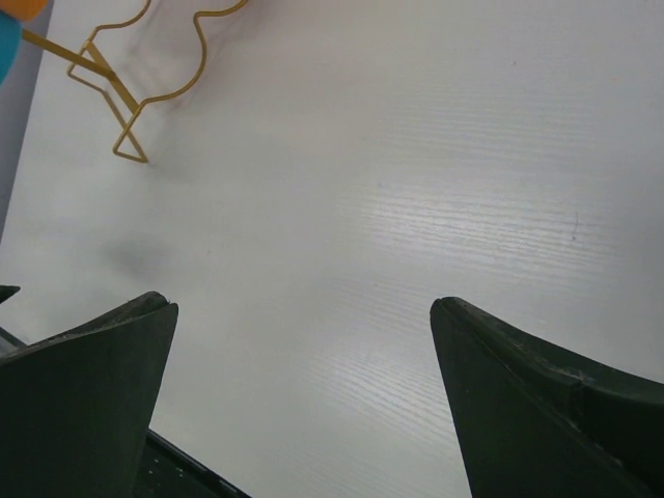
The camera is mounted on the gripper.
The camera's distance to point column 535, row 446 comes out to eight centimetres.
The distance between the lens and point column 641, row 256 is twenty-seven centimetres.
Weighing point column 426, row 435 against point column 198, row 264 for camera distance, the nearer is point column 426, row 435.
From the viewpoint of this photo, point column 421, row 114 is thirty-four centimetres away.
Of the two, point column 334, row 334 and point column 32, row 134, the farther is point column 32, row 134.
The actual distance between point column 426, row 435 and point column 334, row 334 is close to ten centimetres.
